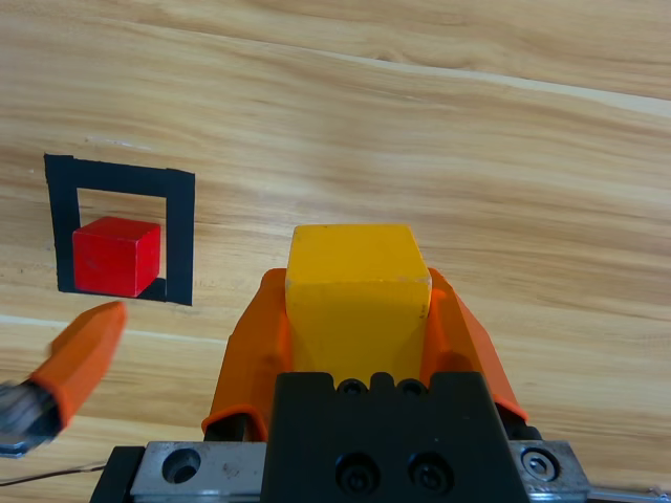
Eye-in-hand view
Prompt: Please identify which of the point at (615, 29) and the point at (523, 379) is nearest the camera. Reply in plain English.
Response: Looking at the point at (615, 29) and the point at (523, 379), the camera sits closer to the point at (615, 29).

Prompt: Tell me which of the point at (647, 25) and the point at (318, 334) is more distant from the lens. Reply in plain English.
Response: For the point at (647, 25) versus the point at (318, 334), the deeper object is the point at (647, 25).

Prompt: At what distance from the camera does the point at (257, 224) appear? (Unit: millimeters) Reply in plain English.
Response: The z-distance from the camera to the point at (257, 224) is 295 mm.

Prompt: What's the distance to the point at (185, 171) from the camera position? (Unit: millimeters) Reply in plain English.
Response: The point at (185, 171) appears at a camera distance of 282 mm.

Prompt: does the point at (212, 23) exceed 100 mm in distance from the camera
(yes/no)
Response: yes

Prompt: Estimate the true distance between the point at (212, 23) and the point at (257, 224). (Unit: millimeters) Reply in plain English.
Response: Between the point at (212, 23) and the point at (257, 224), the distance is 130 mm.

